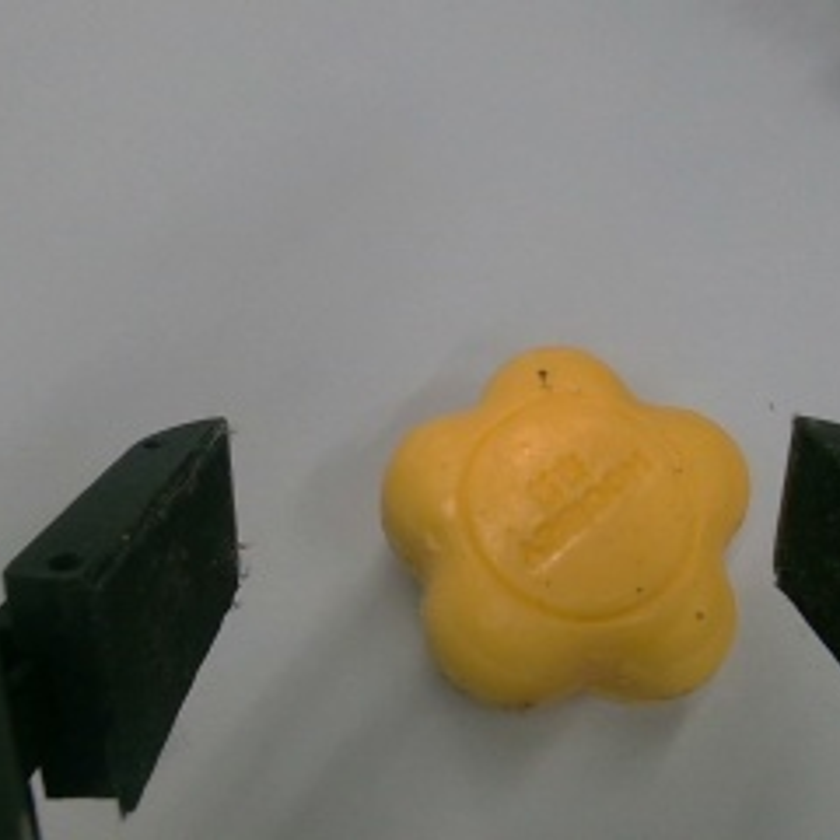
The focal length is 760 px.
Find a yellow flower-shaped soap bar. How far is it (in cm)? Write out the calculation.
Location: (565, 498)
Endpoints: (388, 534), (741, 516)
Size in pixels = √((741 - 388)² + (534 - 516)²) = 353 px
Physical size ≈ 6.0 cm
Depth = focal length · physical size / size in pixels = 760 · 6.0 / 353 = 12.9 cm
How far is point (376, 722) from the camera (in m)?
0.14
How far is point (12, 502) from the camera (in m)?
0.16
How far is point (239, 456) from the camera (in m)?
0.16
